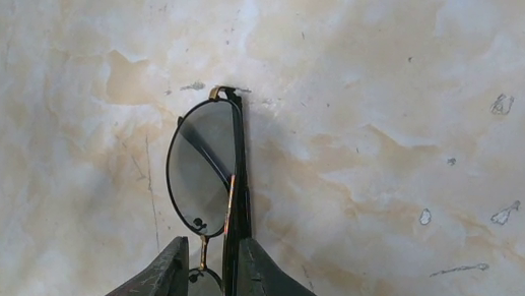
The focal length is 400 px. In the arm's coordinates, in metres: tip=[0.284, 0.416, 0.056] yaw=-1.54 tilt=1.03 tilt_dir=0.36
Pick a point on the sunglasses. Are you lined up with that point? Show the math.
Sunglasses: at (205, 172)
Where the gripper would land, going straight down: (255, 239)
Gap right in the image ≈ -0.024 m
Gap up in the image ≈ 0.032 m
Image right, in the arm's axes = (cos(yaw), sin(yaw)) = (cos(-1.54), sin(-1.54)) = (0.031, -1.000)
Image up, in the arm's axes = (-sin(yaw), cos(yaw)) = (1.000, 0.031)
Move = gap right · image right + gap up · image up = -0.024 · (0.031, -1.000) + 0.032 · (1.000, 0.031) = (0.031, 0.025) m
New position = tip + move = (0.284, 0.416) + (0.031, 0.025) = (0.315, 0.441) m
Distance to move = √(0.031² + 0.025²) = 0.040 m
Lined up (within 0.02 m)? 0.040 ≥ 0.02, so no
